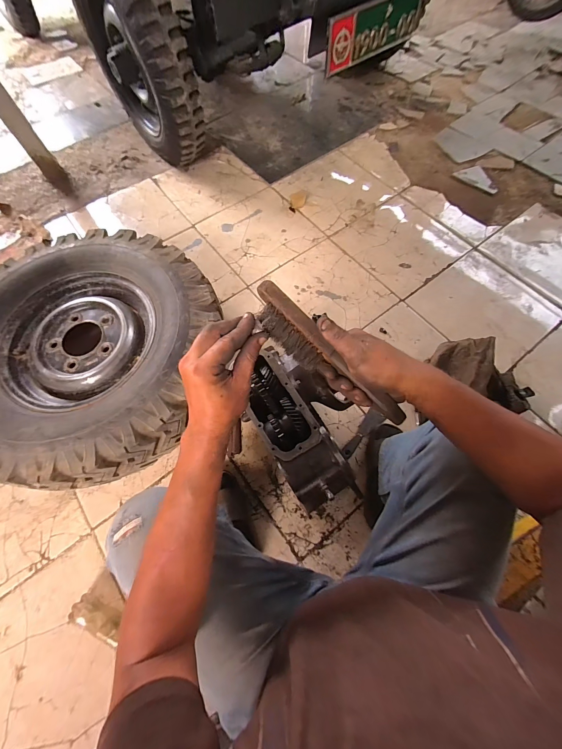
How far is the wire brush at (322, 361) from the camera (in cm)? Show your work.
Edges: (257, 288), (400, 424)
Physical span across the line of sight ≈ 23.4 cm
Apparent span = √((400 − 257)² + (424 − 288)²) = 197 px
Focal length ≈ 290 px
Depth = focal length × physical span / apparent span = 290 × 23.4 / 197 = 34.4 cm
